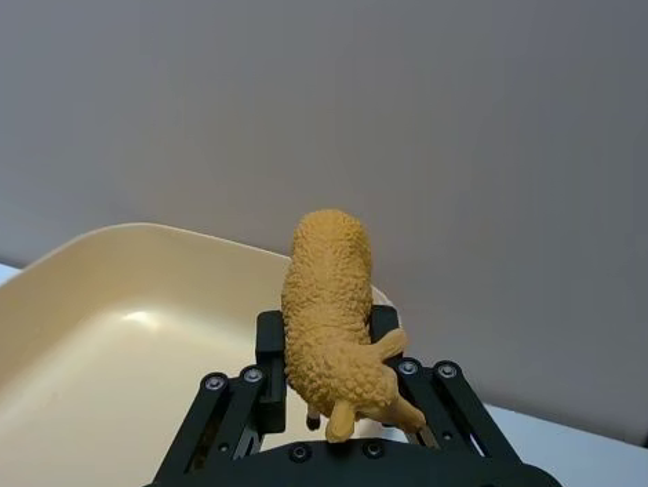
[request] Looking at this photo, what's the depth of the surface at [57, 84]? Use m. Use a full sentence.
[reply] The surface at [57, 84] appears at a camera distance of 0.381 m.
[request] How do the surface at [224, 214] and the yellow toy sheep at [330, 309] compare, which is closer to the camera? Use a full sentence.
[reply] In the depth comparison of the surface at [224, 214] and the yellow toy sheep at [330, 309], the closer one is the yellow toy sheep at [330, 309].
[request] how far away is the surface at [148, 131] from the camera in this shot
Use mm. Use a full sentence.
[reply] Looking through the camera, the surface at [148, 131] is about 378 mm away.
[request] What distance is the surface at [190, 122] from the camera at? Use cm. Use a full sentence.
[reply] From the viewpoint of this photo, the surface at [190, 122] is 36.3 cm away.
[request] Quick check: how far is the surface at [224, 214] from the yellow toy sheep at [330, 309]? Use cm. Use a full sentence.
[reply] In the real scene, the surface at [224, 214] and the yellow toy sheep at [330, 309] are separated by 25.0 cm, point to point.
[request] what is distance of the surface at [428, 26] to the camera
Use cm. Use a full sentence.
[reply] In camera coordinates, the surface at [428, 26] has a depth of 28.7 cm.
